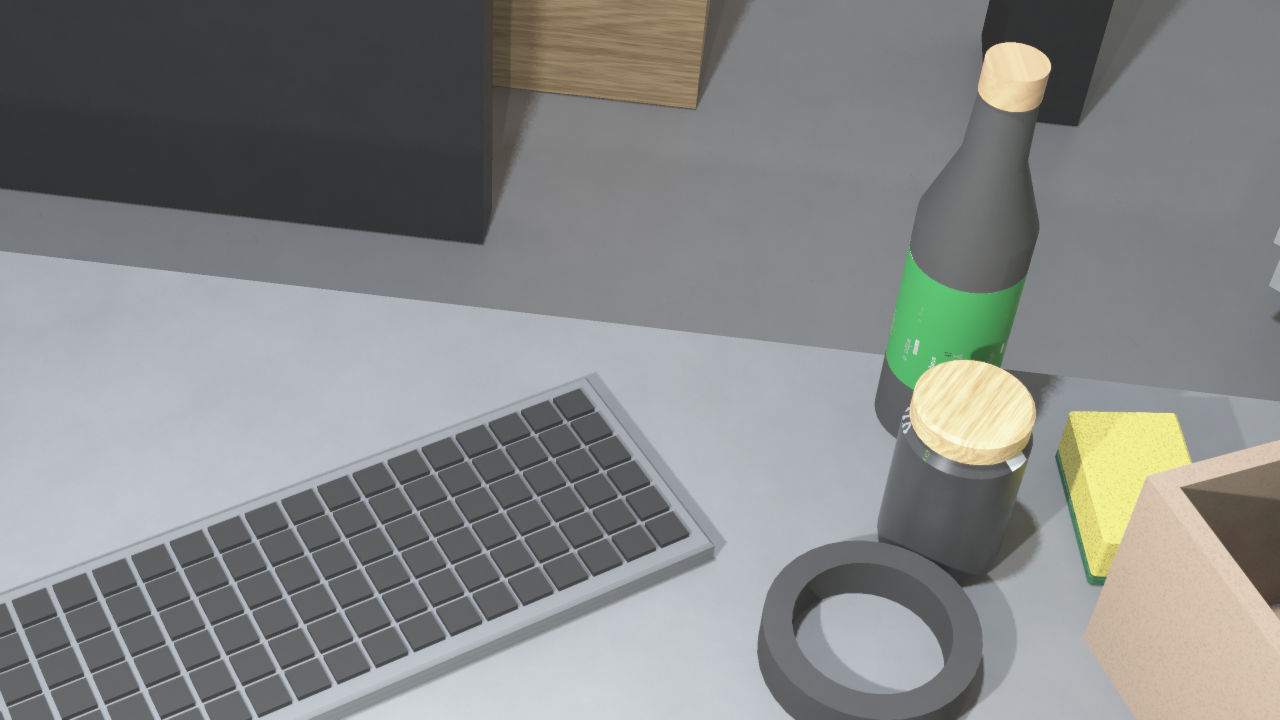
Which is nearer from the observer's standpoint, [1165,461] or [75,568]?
[75,568]

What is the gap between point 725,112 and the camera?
7.164ft

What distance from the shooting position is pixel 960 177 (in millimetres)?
870

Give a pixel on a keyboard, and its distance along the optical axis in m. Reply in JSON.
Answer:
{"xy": [356, 577], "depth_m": 0.872}

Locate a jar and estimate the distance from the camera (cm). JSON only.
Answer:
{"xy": [958, 466], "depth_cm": 85.2}

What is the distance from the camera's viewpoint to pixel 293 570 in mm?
872

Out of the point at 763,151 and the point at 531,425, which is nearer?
the point at 531,425

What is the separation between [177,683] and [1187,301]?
1.437m

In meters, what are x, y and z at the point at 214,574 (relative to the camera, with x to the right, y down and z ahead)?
(-0.201, 0.101, 0.868)

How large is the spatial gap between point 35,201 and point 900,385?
131.9 centimetres

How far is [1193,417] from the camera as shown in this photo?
1006mm

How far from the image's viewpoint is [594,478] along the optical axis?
0.925 meters

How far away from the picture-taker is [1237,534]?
2.807ft

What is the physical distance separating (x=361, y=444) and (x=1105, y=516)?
379 millimetres

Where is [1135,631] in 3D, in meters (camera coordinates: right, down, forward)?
(0.228, 0.125, 0.847)

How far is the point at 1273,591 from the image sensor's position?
2.987ft

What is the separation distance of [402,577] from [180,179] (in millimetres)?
1194

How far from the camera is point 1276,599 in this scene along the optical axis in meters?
0.915

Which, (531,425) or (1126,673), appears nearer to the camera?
(1126,673)
